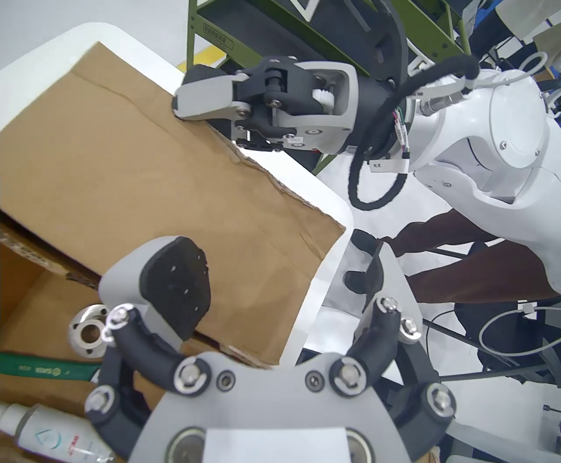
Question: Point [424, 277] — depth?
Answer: Approx. 812 mm.

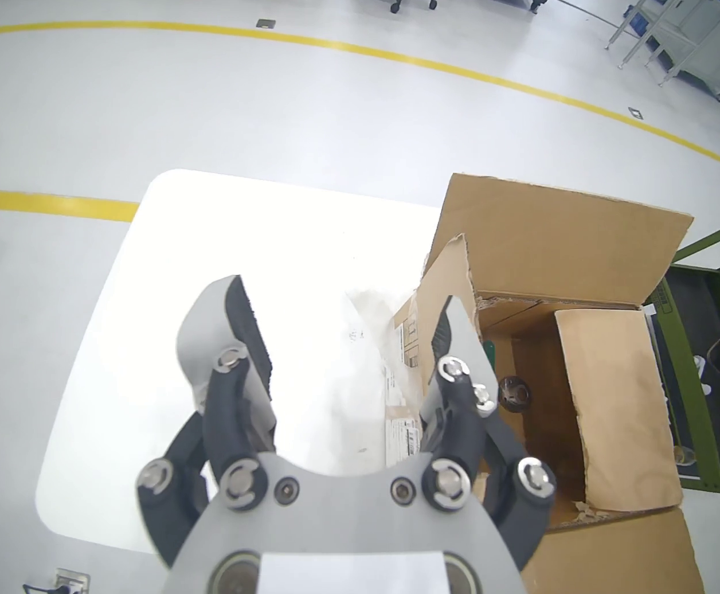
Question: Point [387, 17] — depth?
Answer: Approx. 1919 mm.

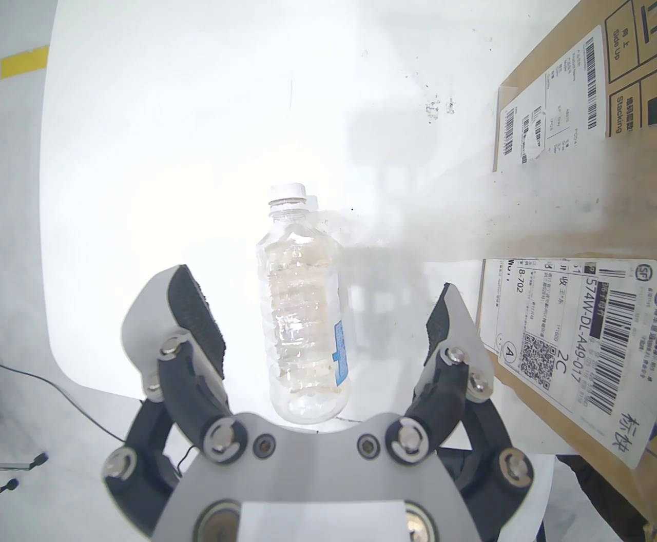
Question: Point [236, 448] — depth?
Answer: Approx. 55 mm.

